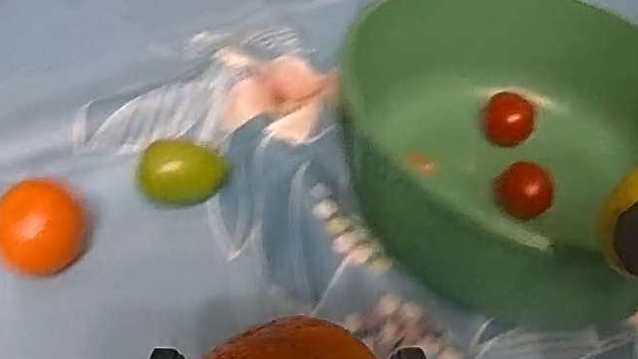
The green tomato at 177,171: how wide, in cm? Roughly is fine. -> I'd say 3 centimeters.
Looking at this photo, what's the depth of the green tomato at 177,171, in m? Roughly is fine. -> 0.29 meters from the camera.
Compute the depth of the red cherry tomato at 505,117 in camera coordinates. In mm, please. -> Its depth is about 324 millimeters.
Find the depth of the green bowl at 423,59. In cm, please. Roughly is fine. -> Around 33 centimeters.
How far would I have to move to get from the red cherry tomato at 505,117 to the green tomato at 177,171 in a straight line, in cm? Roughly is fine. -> That's roughly 18 centimeters.
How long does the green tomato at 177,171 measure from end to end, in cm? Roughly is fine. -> That's around 5 centimeters.
